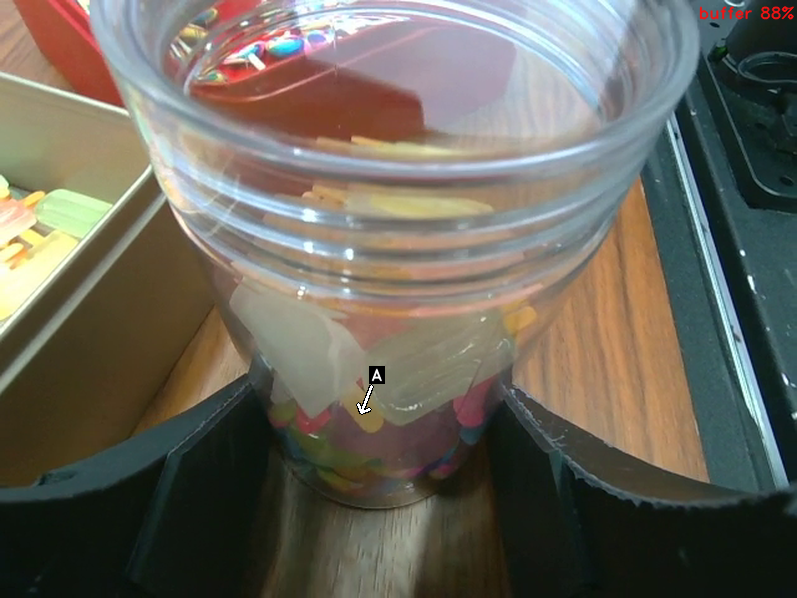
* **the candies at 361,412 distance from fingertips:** 6 centimeters.
